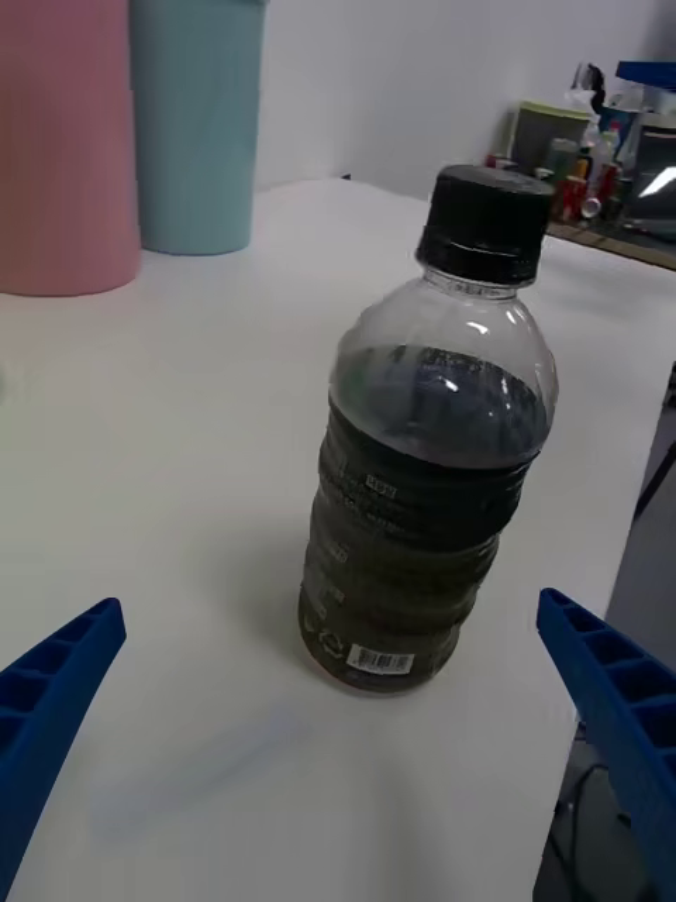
> If you stood where the camera is, facing the same way, which way, left or right, would you turn your head to look straight at the pink bin at (64, 141)?
Left
> If this photo were flipped left-to-right, on which side would the pink bin at (64, 141) appear, right or left?
Right
> If a marble started at the light blue bin at (195, 127) and rolled straight toward the left edge of the photo, would it cross the photo's centre line?
No
